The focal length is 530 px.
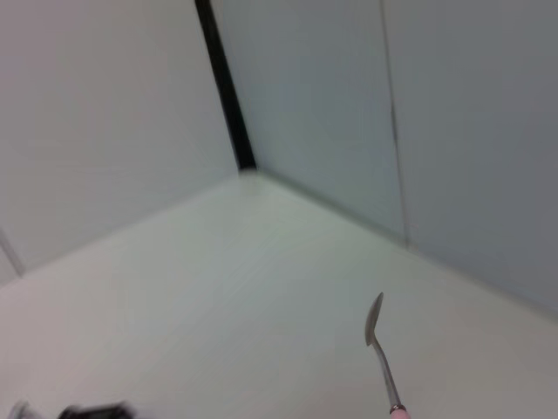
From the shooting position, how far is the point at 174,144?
0.899m

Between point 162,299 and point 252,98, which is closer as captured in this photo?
point 162,299

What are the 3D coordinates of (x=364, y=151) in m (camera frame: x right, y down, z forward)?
(0.103, -0.077, 0.687)

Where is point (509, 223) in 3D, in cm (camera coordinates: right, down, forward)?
(22.7, 1.3, 53.7)

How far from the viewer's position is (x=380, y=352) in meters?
0.550

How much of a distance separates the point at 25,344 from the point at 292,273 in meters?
0.351

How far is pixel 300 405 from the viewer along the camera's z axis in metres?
0.514

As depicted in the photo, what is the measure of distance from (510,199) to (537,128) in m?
0.085

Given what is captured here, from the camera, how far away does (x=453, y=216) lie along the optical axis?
601mm

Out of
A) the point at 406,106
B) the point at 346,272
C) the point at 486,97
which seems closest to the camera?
the point at 486,97

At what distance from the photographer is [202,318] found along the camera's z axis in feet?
2.143

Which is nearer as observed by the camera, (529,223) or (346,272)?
(529,223)

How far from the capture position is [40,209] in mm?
806

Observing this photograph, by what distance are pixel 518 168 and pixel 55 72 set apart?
0.621m

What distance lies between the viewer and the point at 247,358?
580 mm

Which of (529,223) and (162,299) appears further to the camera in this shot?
(162,299)

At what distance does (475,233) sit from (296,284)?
0.736ft

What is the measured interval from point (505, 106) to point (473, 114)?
0.037 meters

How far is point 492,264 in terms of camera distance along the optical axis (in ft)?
1.923

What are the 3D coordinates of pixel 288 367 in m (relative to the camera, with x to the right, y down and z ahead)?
(0.003, 0.165, 0.558)

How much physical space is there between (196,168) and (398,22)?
50.0 cm

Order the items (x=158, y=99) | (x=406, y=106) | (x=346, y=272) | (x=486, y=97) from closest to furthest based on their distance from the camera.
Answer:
(x=486, y=97) < (x=406, y=106) < (x=346, y=272) < (x=158, y=99)

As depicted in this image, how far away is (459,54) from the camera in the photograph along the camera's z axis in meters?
0.491
